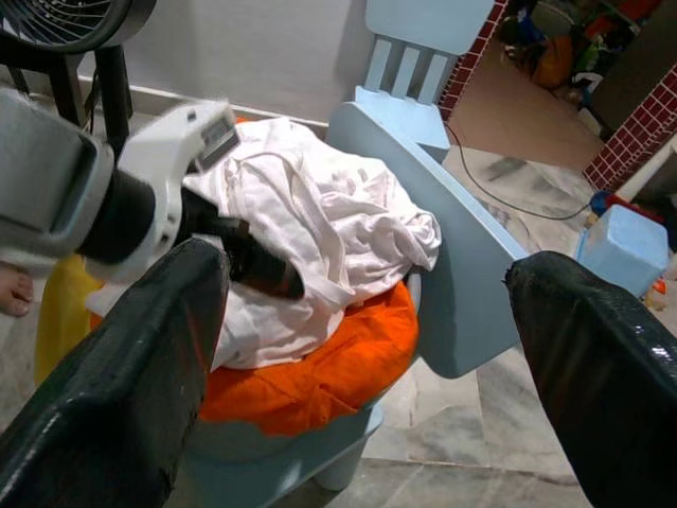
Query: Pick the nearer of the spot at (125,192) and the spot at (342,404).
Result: The spot at (125,192)
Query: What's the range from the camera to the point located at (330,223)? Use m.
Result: 0.392 meters
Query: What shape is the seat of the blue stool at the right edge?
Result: It is roughly square with rounded corners.
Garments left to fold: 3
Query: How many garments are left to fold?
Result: 3 garments
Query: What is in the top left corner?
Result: A black fan
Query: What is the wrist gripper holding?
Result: Nothing; its black jaws are open and empty.
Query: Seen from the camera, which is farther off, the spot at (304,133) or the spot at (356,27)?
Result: The spot at (356,27)
